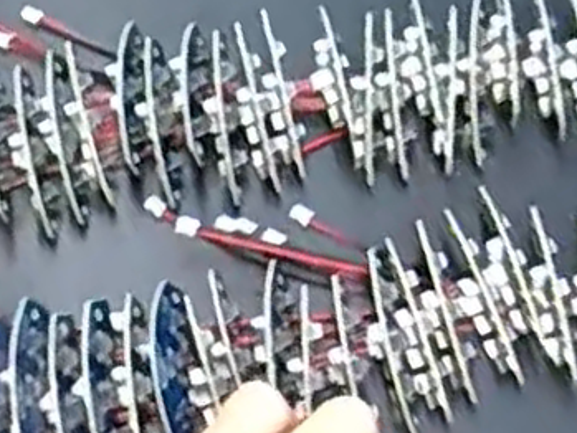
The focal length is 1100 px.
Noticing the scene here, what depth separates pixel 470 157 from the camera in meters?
0.432

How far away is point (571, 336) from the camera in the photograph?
0.394 metres

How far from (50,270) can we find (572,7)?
0.224 m

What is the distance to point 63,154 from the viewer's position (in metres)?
0.398

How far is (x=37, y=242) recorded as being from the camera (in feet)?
1.332

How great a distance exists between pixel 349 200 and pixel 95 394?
128 millimetres

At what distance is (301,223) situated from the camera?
0.415m

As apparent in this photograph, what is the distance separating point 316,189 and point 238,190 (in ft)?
0.100

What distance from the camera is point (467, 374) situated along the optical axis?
1.269ft

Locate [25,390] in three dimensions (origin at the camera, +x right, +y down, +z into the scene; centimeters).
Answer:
(-8.7, 5.8, 35.7)

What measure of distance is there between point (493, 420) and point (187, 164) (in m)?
0.142

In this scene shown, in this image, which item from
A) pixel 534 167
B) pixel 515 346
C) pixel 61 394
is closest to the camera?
pixel 61 394

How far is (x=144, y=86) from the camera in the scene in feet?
1.331

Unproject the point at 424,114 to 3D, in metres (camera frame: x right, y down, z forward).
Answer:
(0.051, -0.039, 0.429)

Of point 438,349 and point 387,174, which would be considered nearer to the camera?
point 438,349

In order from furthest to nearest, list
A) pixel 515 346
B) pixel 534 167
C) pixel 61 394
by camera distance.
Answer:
1. pixel 534 167
2. pixel 515 346
3. pixel 61 394

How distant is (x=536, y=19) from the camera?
44.0cm

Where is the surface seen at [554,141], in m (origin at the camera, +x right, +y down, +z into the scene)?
(0.101, -0.029, 0.441)

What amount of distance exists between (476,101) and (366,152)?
0.048 meters

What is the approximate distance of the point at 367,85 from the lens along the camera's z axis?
415 mm

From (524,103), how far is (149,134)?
0.480 ft
